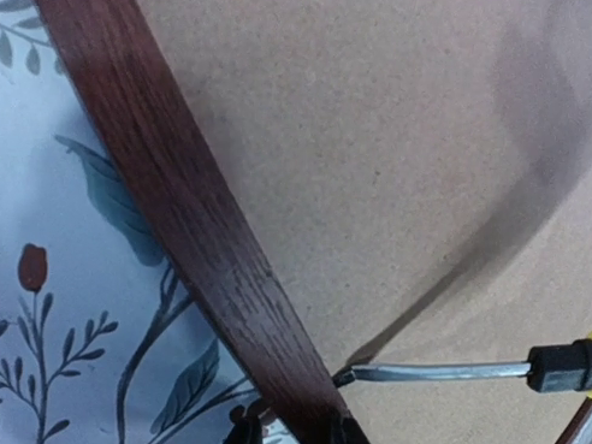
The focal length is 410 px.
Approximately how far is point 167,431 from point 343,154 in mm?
79

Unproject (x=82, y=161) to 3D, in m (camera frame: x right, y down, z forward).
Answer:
(-0.041, -0.012, 0.071)

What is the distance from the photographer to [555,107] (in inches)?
5.26

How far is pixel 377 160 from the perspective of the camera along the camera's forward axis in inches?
3.79

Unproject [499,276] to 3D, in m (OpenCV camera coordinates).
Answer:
(0.070, 0.019, 0.129)

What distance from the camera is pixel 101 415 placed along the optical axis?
0.08 metres

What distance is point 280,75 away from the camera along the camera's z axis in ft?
0.27

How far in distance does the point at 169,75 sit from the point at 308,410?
7.8 centimetres

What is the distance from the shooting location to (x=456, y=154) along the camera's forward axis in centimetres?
10.9

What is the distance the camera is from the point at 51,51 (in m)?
0.06

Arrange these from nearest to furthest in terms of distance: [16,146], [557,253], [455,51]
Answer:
[16,146], [455,51], [557,253]

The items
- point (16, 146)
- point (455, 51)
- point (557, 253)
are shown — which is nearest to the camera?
point (16, 146)

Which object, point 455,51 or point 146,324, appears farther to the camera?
point 455,51

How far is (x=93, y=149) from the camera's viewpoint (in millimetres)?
71

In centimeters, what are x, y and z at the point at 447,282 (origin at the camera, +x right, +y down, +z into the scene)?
(4.5, 1.8, 11.5)

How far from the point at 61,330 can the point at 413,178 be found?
90mm

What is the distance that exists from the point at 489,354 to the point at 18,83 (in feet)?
0.53

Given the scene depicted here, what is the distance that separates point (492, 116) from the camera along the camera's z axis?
0.12 m

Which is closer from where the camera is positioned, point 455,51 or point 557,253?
point 455,51

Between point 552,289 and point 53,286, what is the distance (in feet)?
0.59

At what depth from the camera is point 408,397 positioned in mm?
116

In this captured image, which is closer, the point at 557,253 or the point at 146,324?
the point at 146,324
